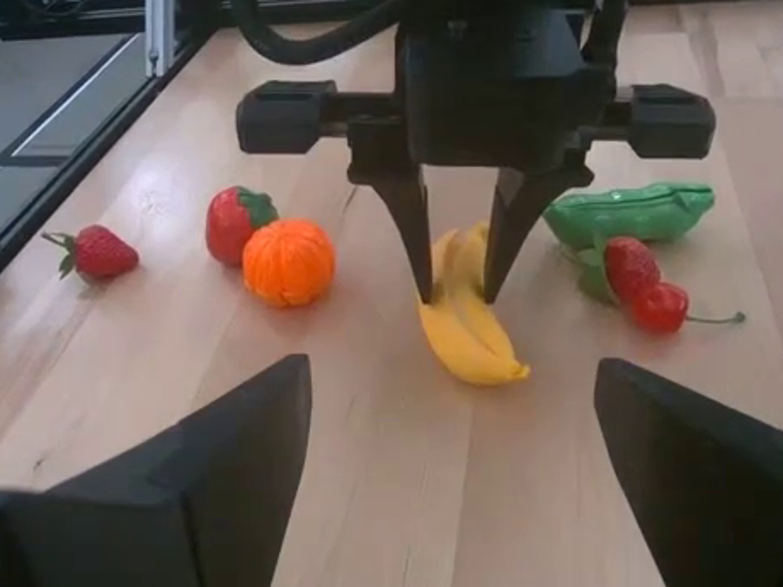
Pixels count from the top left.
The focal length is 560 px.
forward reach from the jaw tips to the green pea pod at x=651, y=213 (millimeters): 202
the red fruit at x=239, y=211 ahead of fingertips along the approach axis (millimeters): 229
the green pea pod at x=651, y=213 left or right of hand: right
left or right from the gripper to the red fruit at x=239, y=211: left
